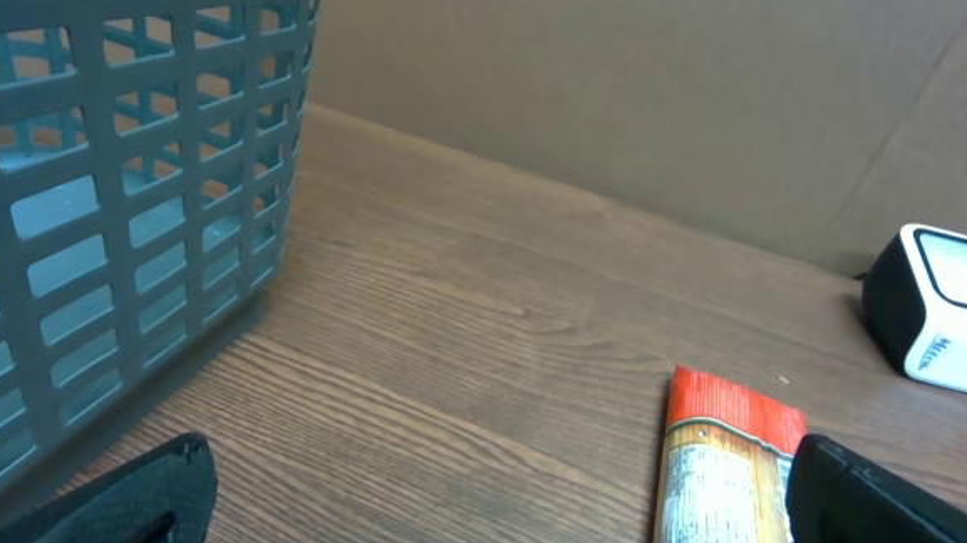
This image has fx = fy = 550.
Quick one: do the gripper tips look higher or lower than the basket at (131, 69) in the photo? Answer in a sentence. In the photo, the gripper tips appear lower than the basket at (131, 69).
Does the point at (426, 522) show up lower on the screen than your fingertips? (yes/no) Yes.
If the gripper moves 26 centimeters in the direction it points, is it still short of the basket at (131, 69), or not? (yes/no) no
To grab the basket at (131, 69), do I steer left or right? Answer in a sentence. Aligning the TCP with the basket at (131, 69) requires a shift to the left.
